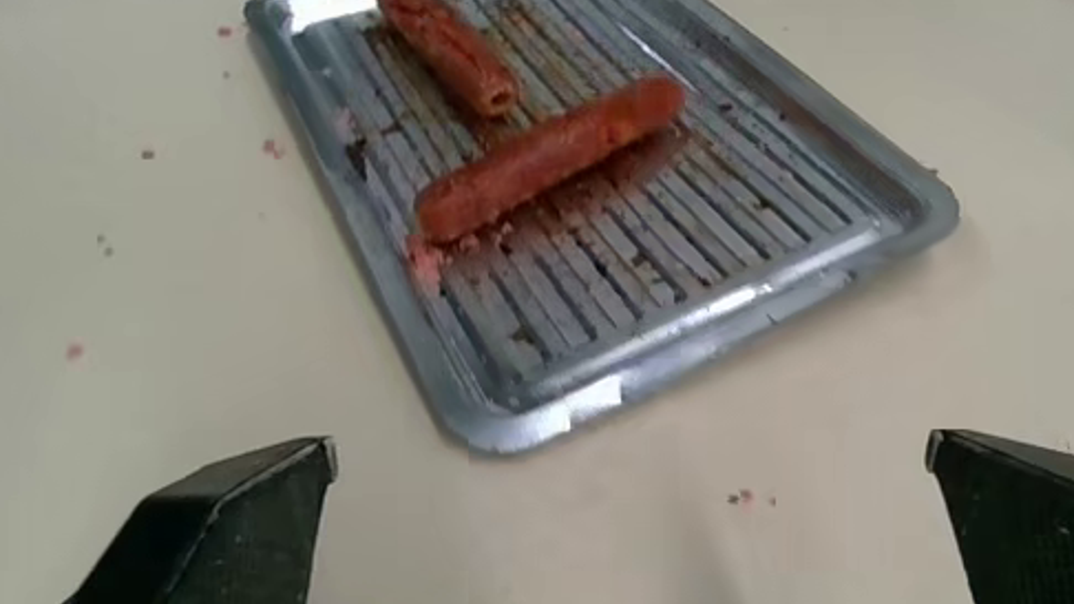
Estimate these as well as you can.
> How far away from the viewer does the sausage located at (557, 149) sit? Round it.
25 cm.
